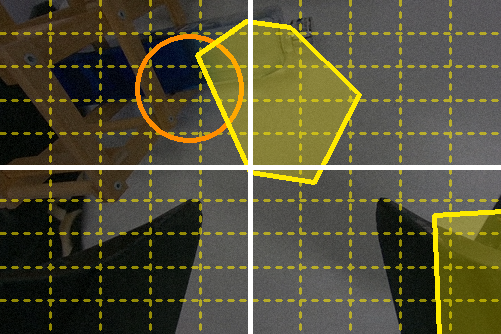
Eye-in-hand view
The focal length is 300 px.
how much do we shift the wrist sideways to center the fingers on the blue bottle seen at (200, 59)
Left 0.093 m.
